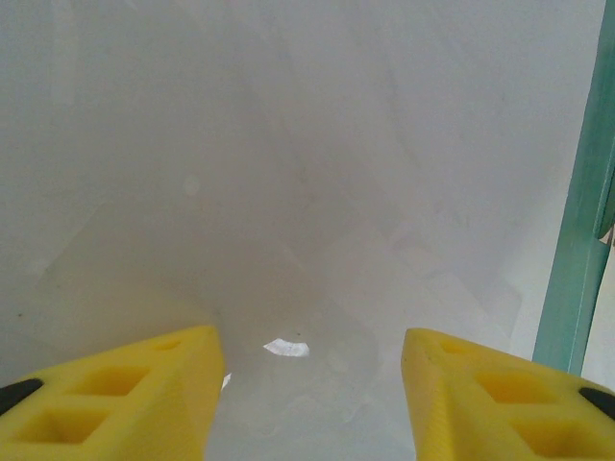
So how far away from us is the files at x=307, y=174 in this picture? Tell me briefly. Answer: Maybe 9.5 centimeters.
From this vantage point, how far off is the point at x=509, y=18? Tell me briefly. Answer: Estimated at 12.6 centimeters.
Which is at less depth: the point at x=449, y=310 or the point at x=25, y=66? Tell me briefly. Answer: The point at x=25, y=66, I think.
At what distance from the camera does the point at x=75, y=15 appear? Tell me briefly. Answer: Estimated at 6.7 centimeters.
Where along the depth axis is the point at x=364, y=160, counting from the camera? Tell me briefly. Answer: Estimated at 10.4 centimeters.
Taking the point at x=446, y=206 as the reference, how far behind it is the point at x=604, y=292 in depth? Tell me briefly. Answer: Around 6.8 centimeters, I think.
